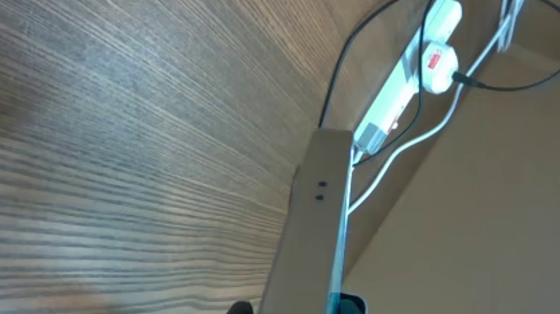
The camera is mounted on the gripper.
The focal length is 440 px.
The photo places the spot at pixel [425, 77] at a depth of 0.49 meters.
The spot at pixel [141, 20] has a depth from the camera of 0.23 meters.
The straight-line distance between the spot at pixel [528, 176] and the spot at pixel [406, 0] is 0.54 meters.
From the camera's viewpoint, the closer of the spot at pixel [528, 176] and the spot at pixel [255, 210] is the spot at pixel [255, 210].
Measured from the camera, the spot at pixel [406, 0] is 0.45 meters away.
